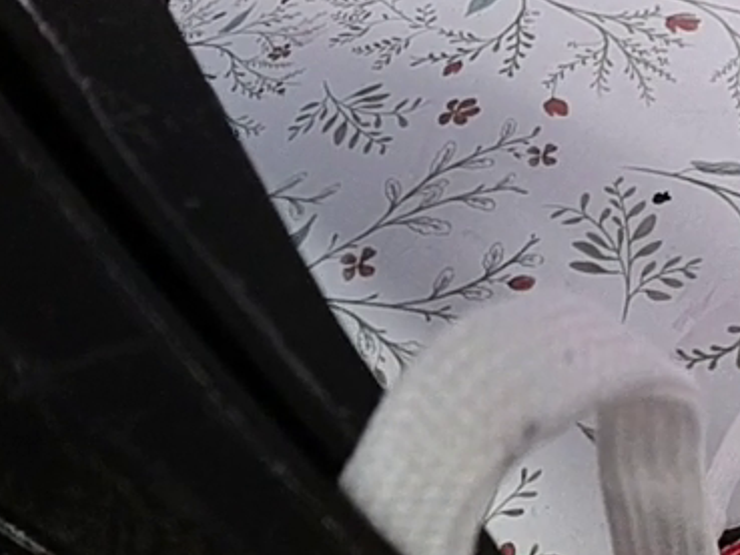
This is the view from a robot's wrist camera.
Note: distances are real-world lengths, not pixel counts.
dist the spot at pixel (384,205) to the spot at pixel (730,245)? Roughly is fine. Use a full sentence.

The 3D distance between the spot at pixel (384,205) and the spot at pixel (730,245) comes to 12 cm.

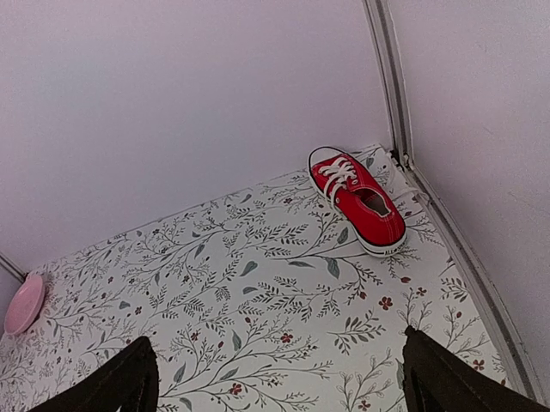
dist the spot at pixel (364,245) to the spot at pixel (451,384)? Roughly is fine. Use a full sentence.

The 3D distance between the spot at pixel (364,245) and the spot at pixel (451,384) comes to 33 cm.

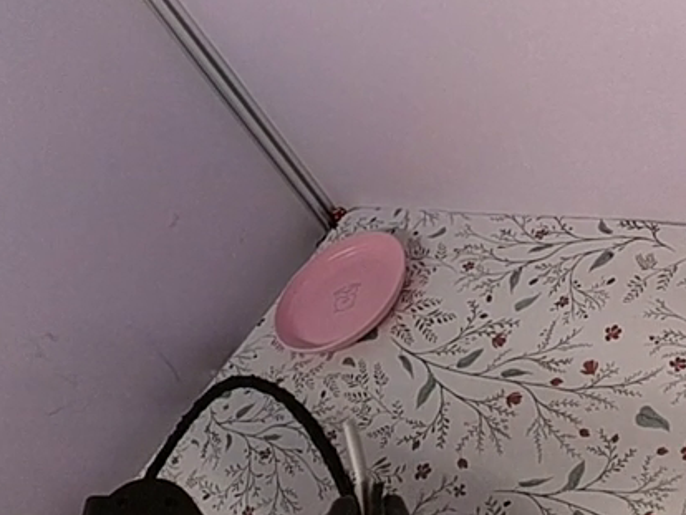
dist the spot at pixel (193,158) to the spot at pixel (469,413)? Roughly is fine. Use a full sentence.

The 3D distance between the spot at pixel (193,158) and the spot at pixel (469,413) comes to 54 cm.

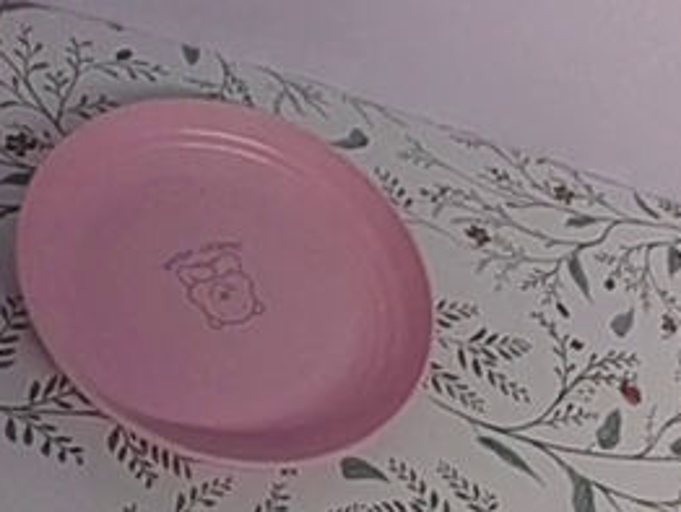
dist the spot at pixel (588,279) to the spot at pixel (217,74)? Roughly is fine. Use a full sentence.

The 3D distance between the spot at pixel (588,279) and the spot at pixel (217,74) comes to 25 cm.

